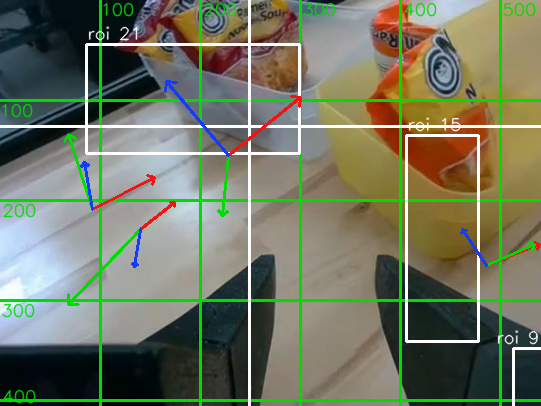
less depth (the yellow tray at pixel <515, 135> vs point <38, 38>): The yellow tray at pixel <515, 135>.
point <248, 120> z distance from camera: 28.6 cm.
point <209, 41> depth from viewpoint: 27.1 cm.
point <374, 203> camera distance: 23.5 cm.
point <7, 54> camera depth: 313.0 cm.
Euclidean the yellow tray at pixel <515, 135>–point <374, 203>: 12.4 cm.
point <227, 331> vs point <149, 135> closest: Point <227, 331>.
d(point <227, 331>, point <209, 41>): 25.4 cm.
